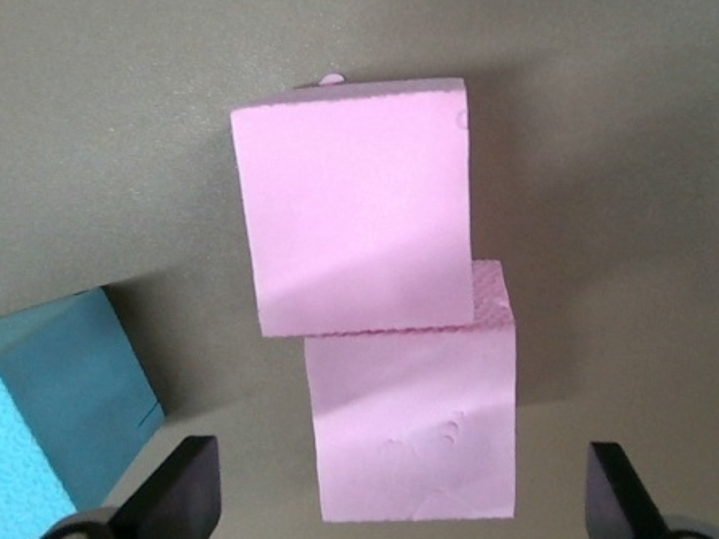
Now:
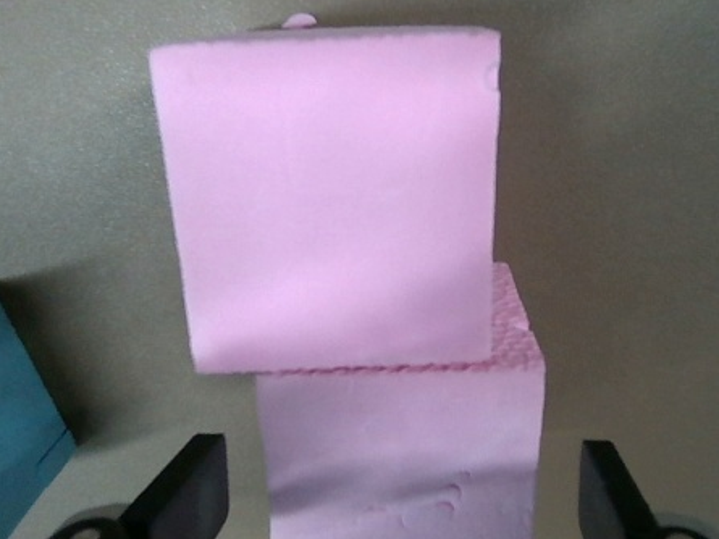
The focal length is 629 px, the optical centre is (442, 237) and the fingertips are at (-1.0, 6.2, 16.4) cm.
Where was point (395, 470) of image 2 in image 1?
[408, 410]
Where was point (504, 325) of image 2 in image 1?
[490, 303]
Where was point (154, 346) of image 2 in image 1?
[224, 334]
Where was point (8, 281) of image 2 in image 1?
[116, 284]
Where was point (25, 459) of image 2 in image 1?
[127, 425]
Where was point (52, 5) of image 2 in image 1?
[151, 76]
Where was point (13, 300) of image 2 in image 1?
[119, 300]
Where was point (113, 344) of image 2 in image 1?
[194, 333]
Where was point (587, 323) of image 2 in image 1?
[567, 307]
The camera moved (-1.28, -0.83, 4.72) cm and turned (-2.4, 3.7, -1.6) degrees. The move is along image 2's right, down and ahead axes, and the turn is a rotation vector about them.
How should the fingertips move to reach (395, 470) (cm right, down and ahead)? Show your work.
Same point in image 1: (408, 410)
Lens distortion: small
Corrected for the turn = (408, 410) rotated by (2.4, -3.7, 1.6) degrees = (363, 381)
Disparity in y = 381 - 470 = -89 px
Pixels from centre = 381 - 237 = 144 px
Depth = (focal length × move down - pixels from centre × move ahead) / disparity = (629 × (-0.83) - 144 × 4.72) / (-89) = (-522.07 - 679.68) / (-89) = -1201.75 / (-89) = 13.5 cm
Right of the camera = (x - centre x) × depth / focal length = (395 - 442) × 13.5 / 629 = -1.0 cm
Down from the camera = (y - centre y) × depth / focal length = (470 - 237) × 13.5 / 629 = 5.0 cm
Offset = (right, down, depth) - fingertips = (-1.0, 5.0, 13.5) - (-1.0, 6.2, 16.4) = (0.0, -1.2, -2.9) cm
Would the fingertips close on that exact spot? maybe
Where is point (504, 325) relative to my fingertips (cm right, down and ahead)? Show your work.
Same point in image 1: (490, 303)
Lens distortion: small
Corrected for the turn = (490, 303) rotated by (2.4, -3.7, 1.6) degrees = (448, 277)
Disparity in x = 448 - 504 = -56 px
Pixels from centre = 448 - 442 = 6 px
Depth = (focal length × move right - pixels from centre × move ahead) / disparity = (629 × (-1.28) - 6 × 4.72) / (-56) = (-805.12 - 28.32) / (-56) = -833.44 / (-56) = 14.9 cm
Right of the camera = (x - centre x) × depth / focal length = (504 - 442) × 14.9 / 629 = 1.5 cm
Down from the camera = (y - centre y) × depth / focal length = (325 - 237) × 14.9 / 629 = 2.1 cm
Offset = (right, down, depth) - fingertips = (1.5, 2.1, 14.9) - (-1.0, 6.2, 16.4) = (2.5, -4.1, -1.5) cm
Would the fingertips close on that exact spot? no
